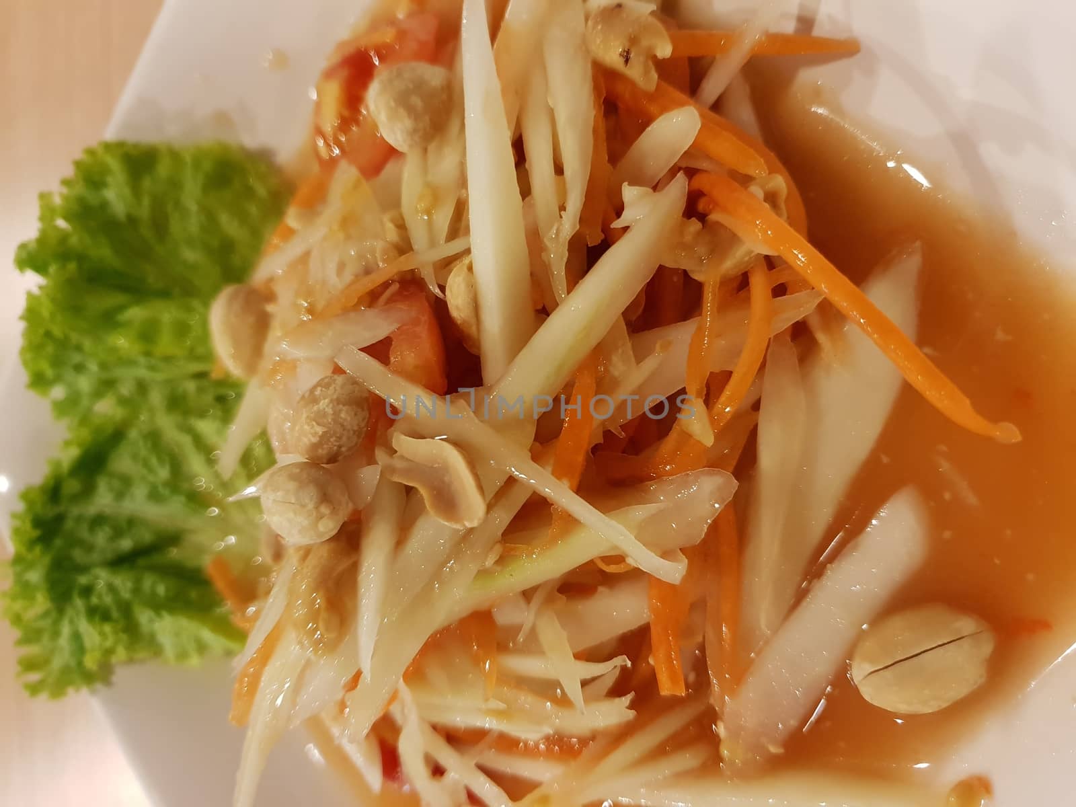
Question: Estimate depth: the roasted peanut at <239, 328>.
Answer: The depth is 12.4 cm.

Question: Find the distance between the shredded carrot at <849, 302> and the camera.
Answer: 10.4 cm or so.

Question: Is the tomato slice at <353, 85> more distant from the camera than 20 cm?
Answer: No.

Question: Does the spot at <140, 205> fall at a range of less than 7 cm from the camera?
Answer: No.

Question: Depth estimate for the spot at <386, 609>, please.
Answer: Somewhere near 10.5 cm.

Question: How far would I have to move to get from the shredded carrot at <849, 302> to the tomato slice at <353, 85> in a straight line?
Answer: Estimated: 7.5 cm.

